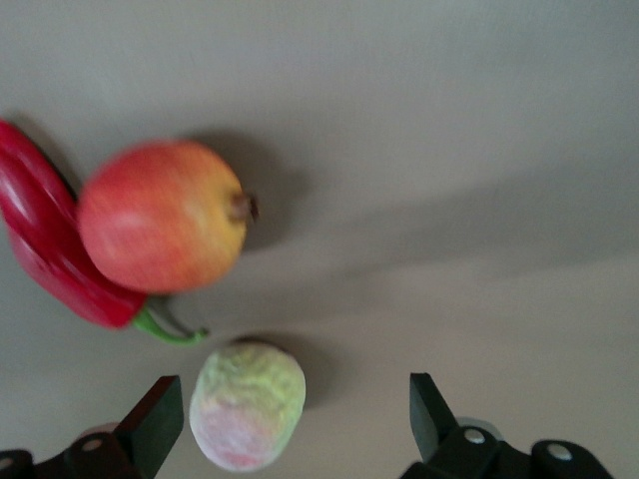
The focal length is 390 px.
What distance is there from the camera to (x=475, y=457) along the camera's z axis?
3.75 inches

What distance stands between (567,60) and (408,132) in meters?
0.083

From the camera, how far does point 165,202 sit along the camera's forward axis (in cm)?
17.0

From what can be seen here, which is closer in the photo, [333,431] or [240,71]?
[240,71]

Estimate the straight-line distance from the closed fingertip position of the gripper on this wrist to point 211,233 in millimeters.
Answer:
77

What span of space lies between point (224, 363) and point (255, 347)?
2.4 centimetres

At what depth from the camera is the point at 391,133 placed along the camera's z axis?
0.207m

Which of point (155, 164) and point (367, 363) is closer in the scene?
point (155, 164)

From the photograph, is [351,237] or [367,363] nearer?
[351,237]

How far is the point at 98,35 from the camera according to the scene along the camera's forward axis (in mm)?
195

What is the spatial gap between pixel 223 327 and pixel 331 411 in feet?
0.359

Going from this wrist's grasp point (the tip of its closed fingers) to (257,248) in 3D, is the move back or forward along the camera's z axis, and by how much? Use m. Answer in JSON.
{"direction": "forward", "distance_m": 0.077}

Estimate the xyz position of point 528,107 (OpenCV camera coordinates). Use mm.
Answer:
(107, -69, 198)

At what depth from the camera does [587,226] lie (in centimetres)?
22.4

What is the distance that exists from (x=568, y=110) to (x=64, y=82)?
26.6cm

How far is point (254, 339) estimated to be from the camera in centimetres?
27.2

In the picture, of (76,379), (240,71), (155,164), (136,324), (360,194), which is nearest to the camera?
(155,164)

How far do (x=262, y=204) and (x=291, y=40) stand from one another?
0.291ft

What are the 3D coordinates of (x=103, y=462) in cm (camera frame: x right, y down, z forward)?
(-5.4, 5.5, 9.5)

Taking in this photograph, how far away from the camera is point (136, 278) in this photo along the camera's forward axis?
0.186m

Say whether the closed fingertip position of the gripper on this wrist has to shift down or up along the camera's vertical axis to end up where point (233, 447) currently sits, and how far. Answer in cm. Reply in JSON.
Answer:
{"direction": "down", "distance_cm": 6.0}

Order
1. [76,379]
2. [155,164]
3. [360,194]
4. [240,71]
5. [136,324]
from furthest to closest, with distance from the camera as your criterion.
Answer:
[76,379], [136,324], [360,194], [240,71], [155,164]

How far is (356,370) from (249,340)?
8.0 cm

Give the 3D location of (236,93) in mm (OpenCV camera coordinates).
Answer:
(-45, -78, 203)

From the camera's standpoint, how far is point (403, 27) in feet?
0.611

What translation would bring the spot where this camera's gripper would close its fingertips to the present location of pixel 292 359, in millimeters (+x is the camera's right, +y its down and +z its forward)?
(-10, 23, 105)

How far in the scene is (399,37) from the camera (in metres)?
0.188
